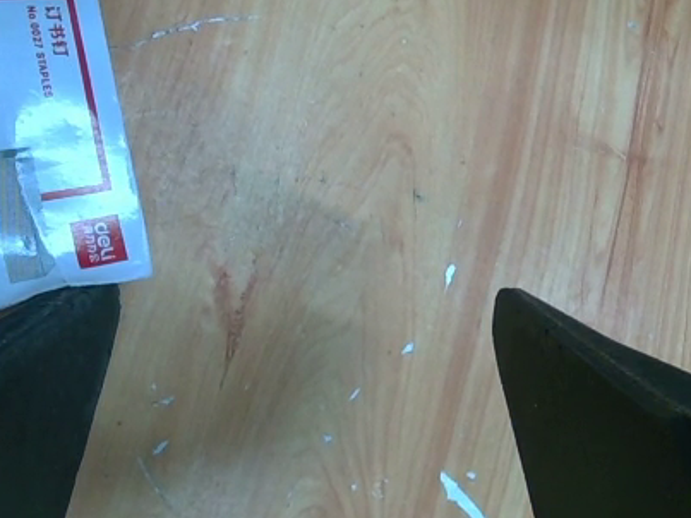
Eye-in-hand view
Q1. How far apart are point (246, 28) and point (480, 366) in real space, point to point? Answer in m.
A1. About 0.121m

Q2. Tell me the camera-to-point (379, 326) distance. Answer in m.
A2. About 0.191m

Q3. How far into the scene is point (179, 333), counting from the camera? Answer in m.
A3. About 0.160m

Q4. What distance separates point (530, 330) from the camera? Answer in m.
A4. About 0.127m

